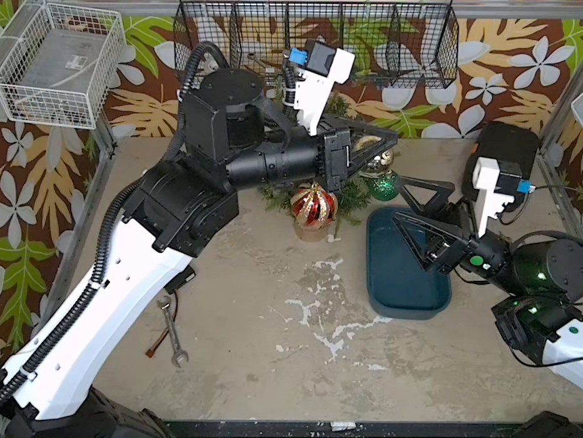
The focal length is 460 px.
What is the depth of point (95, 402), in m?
0.465
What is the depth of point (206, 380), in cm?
85.1
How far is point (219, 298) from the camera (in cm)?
94.7
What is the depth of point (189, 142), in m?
0.429
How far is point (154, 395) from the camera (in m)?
0.834
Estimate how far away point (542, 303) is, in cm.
53.9
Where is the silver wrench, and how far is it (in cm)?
(164, 302), 93.6 cm
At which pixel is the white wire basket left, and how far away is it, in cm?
(59, 64), 87.4 cm
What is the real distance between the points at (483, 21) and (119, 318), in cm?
94.5
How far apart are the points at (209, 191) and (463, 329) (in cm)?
69.6
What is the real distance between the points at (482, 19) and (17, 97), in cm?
92.2
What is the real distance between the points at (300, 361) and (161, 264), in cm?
54.9
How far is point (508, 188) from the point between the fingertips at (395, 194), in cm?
13.0
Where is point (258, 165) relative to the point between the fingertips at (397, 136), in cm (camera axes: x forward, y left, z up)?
-5.5, 15.0, -3.6
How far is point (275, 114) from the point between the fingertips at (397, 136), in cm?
17.1
